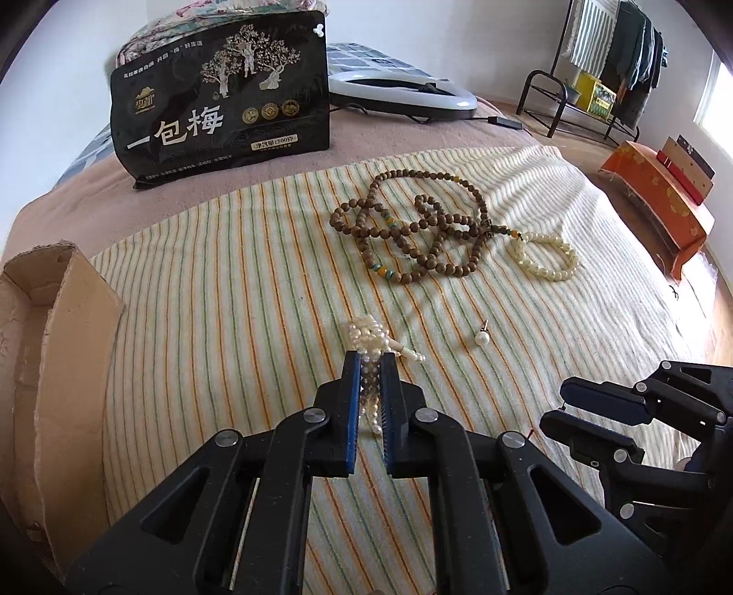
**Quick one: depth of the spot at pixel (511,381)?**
14.0 cm

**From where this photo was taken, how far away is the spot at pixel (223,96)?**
19.7 cm

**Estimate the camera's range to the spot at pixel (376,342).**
13.7 cm

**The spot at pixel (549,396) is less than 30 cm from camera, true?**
yep

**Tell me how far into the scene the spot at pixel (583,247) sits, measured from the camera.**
21.2 cm

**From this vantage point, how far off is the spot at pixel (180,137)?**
20.4 cm

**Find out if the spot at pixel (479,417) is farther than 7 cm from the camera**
yep

